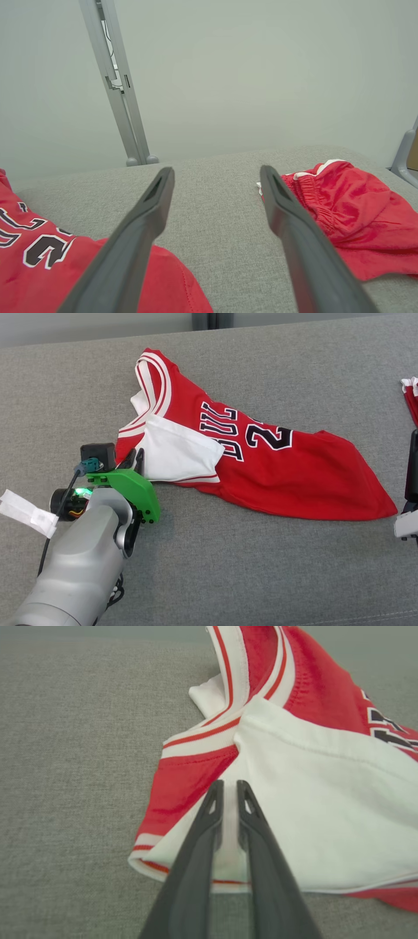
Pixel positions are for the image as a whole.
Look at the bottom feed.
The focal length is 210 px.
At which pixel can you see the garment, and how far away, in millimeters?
(337, 799), 107 millimeters

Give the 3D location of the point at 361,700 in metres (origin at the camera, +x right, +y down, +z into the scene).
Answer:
(0.099, -0.054, 0.128)

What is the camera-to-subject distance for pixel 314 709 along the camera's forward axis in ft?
0.422

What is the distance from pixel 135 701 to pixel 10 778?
9.6 centimetres

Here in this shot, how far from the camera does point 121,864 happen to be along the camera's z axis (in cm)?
11.1

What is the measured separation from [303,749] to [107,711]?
0.142 metres

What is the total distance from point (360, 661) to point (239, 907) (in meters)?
0.349

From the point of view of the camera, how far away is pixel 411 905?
0.343 feet

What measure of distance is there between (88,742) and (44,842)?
0.067 metres

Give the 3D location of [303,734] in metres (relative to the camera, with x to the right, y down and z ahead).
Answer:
(0.055, -0.028, 0.119)

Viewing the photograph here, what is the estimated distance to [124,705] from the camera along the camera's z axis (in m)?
0.167

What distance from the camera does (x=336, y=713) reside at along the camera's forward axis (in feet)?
0.404

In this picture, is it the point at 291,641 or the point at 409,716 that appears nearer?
the point at 291,641

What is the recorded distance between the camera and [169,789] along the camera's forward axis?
12.5 cm

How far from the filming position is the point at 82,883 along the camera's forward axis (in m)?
0.106

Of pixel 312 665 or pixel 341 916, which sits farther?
pixel 312 665

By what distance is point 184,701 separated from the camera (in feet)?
0.575

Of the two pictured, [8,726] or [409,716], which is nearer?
[8,726]
